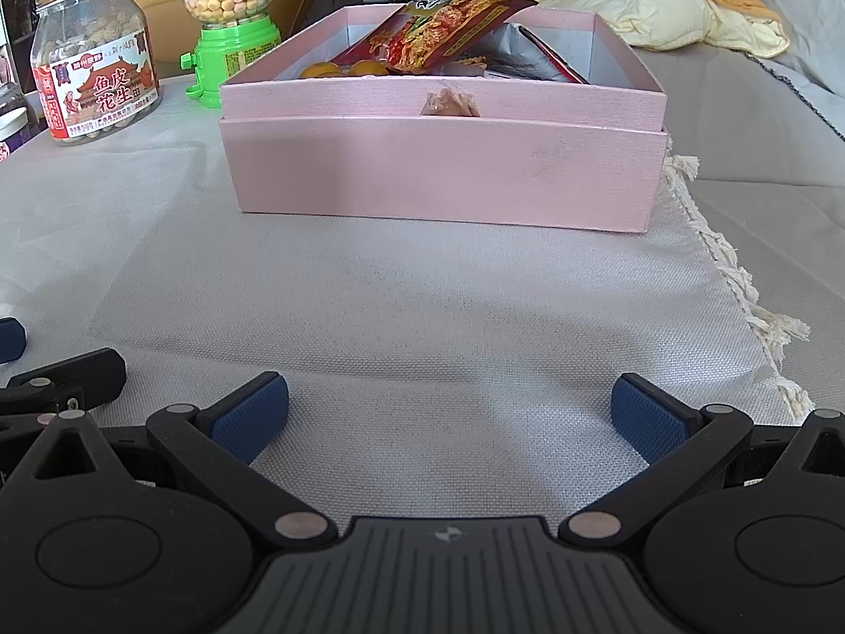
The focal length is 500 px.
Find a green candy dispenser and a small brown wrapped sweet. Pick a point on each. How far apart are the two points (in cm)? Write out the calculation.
Green candy dispenser: pixel (231, 18), depth ≈ 33.0 cm
Small brown wrapped sweet: pixel (450, 103), depth ≈ 19.1 cm
Difference in the image plane ≈ 21.1 cm
Depth difference = 33.0 - 19.1 = 13.9 cm
Distance = √(difference in the image plane² + depth difference²) = √(21.1² + 13.9²) = 25.3 cm
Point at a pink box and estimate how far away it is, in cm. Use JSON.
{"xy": [442, 172], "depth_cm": 20.8}
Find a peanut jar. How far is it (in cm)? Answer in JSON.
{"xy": [95, 68], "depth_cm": 30.2}
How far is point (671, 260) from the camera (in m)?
0.200
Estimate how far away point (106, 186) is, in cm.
26.3
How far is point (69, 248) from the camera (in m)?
0.212
